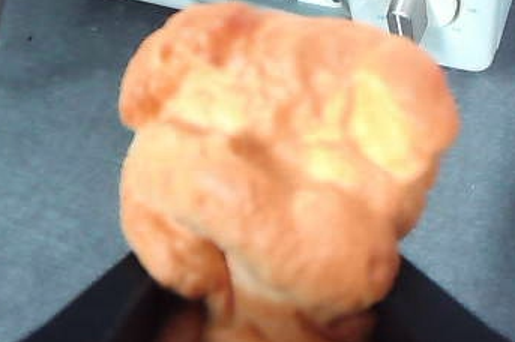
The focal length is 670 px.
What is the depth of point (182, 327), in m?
0.10
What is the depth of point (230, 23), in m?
0.10
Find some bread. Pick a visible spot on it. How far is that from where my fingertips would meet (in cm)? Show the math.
Where the fingertips would meet: pixel (265, 247), depth ≈ 12.3 cm
Bread: pixel (293, 135), depth ≈ 9.4 cm
Ahead = object depth - fingertip depth = 9.4 - 12.3 = -2.9 cm
Right of the fingertips ≈ 0.4 cm
Down from the fingertips ≈ -2.3 cm
Total distance = √(ahead² + right² + down²) = √((-2.9)² + 0.4² + (-2.3)²) = 3.7 cm
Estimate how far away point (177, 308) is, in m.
0.10
